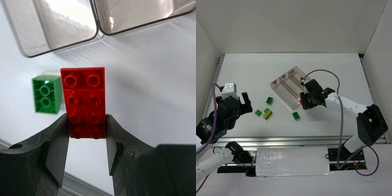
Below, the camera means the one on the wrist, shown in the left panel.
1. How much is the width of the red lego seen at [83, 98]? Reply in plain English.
Width-wise, the red lego seen at [83, 98] comes in at 3.3 cm.
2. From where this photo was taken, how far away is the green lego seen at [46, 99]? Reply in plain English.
From the lens, the green lego seen at [46, 99] is about 21.2 cm away.
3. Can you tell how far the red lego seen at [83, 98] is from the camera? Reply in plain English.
The red lego seen at [83, 98] appears at a camera distance of 13.1 cm.
